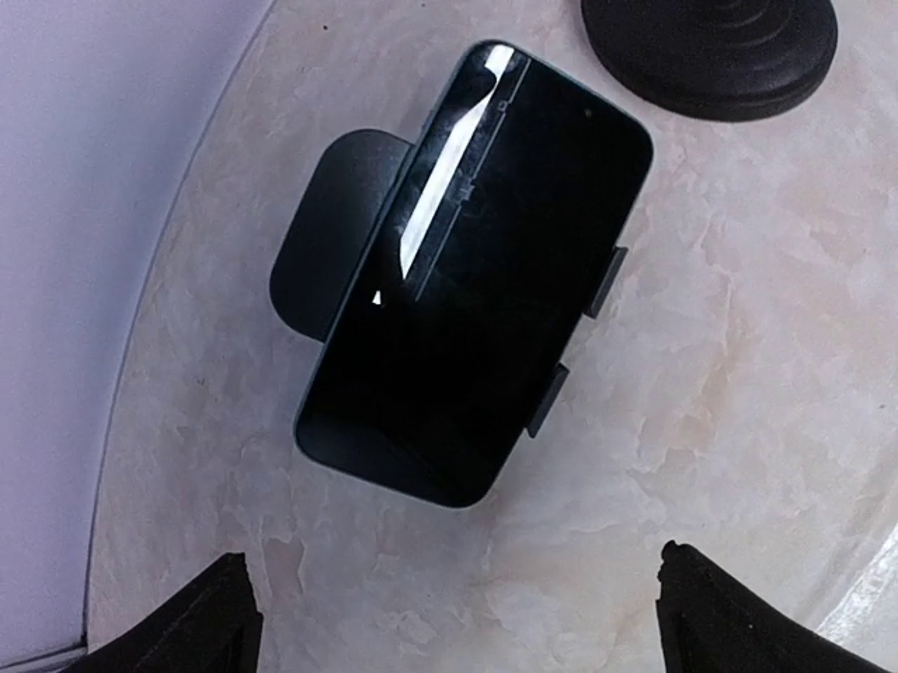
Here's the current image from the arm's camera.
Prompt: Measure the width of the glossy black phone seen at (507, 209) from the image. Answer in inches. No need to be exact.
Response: 3in.

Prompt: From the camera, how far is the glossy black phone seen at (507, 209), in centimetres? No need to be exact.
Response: 14cm.

